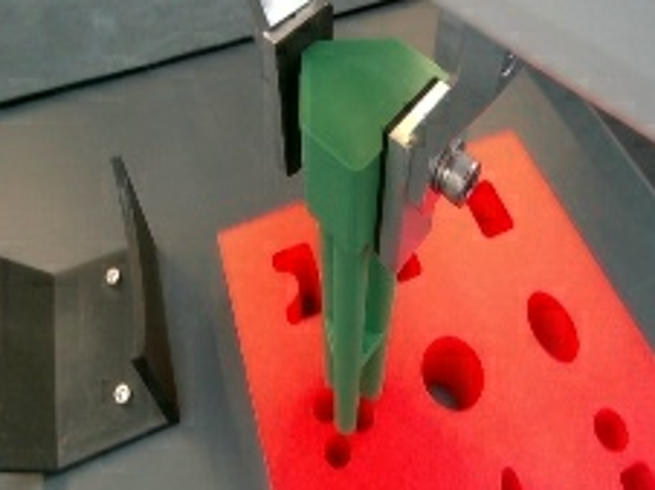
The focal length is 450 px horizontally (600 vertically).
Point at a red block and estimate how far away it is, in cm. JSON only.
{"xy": [523, 398], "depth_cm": 25.4}
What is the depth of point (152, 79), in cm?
44.6
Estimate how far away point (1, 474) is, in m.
0.287
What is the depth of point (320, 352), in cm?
26.7
